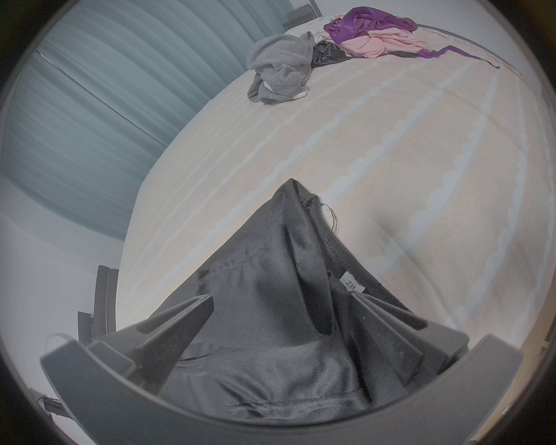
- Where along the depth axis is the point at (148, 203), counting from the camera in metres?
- Around 0.531 metres
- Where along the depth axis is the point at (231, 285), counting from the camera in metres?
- Around 0.149 metres
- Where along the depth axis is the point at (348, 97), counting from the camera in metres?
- Around 0.176 metres
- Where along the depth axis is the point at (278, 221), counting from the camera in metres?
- Around 0.137 metres
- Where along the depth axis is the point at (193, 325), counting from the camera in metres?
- Around 0.065 metres
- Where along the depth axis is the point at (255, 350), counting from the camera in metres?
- Around 0.104 metres
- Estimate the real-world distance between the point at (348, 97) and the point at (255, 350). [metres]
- Around 0.335 metres
